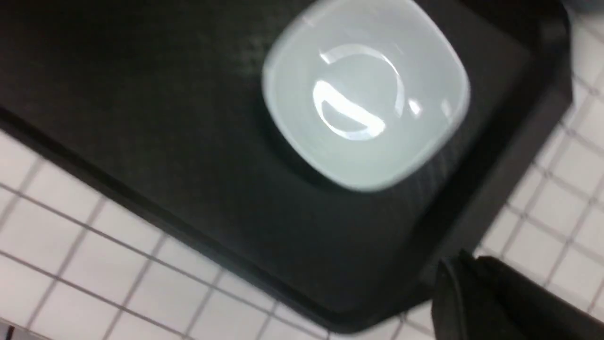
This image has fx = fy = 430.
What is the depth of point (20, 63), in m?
0.287
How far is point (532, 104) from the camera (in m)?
0.330
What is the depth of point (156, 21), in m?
0.300
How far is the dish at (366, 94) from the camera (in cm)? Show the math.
True size ~ 13.6 cm
Edge pixels: (295, 150), (434, 24)
Size in the image = sqrt((434 - 295)**2 + (150 - 24)**2) = 188 px
Depth = focal length * true size / size in the image = 430 * 13.6 / 188 = 31.1 cm
